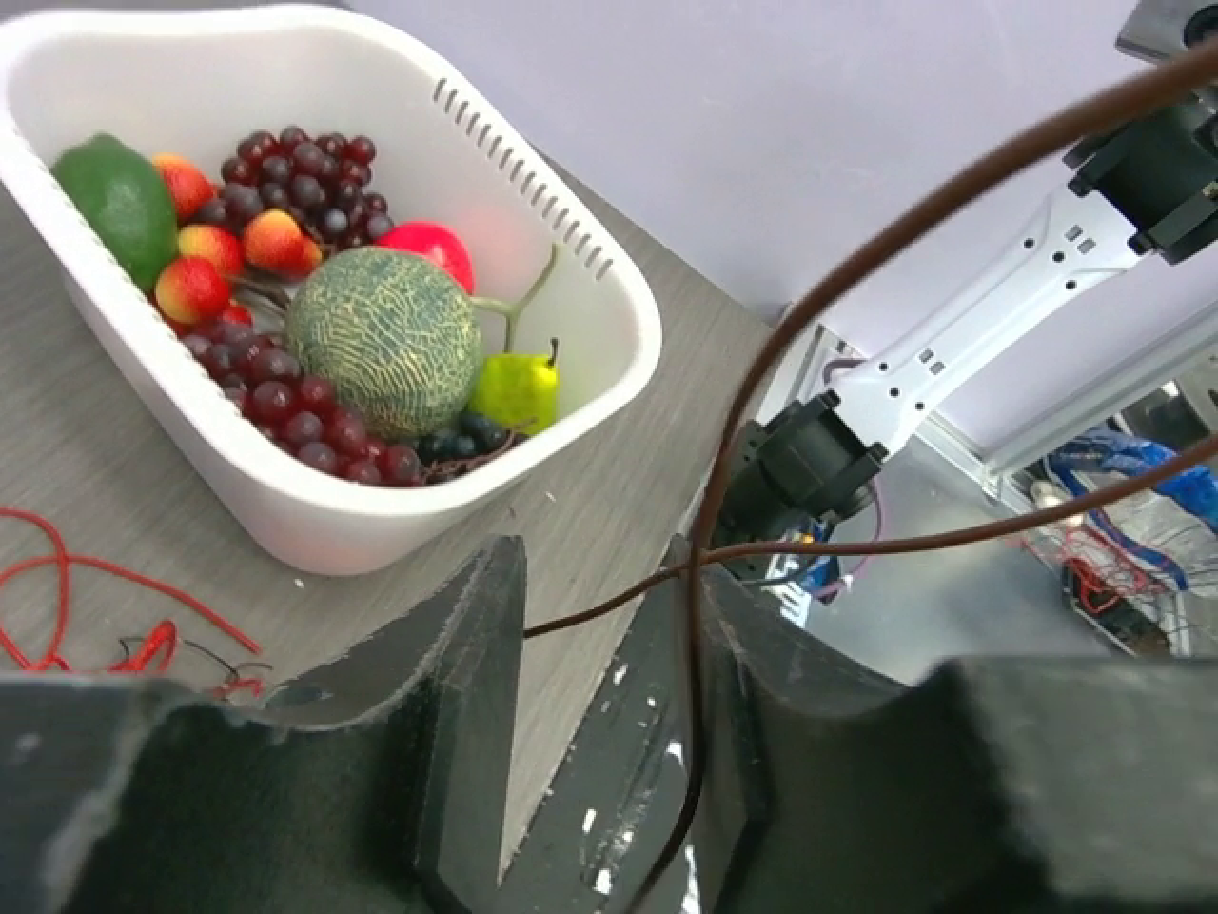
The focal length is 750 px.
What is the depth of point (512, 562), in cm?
13.5
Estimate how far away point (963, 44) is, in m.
0.612
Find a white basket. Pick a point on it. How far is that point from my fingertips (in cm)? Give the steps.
Where the fingertips would meet: at (593, 552), depth ≈ 14.9 cm
White basket: at (183, 84), depth ≈ 45.2 cm
Ahead = object depth − fingertip depth = 45.2 − 14.9 = 30.3 cm
Right of the fingertips ≈ -25.8 cm
Down from the fingertips ≈ -24.8 cm
Total distance = √(ahead² + right² + down²) = √(30.3² + (-25.8)² + (-24.8)²) = 46.9 cm
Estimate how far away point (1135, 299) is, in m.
0.676
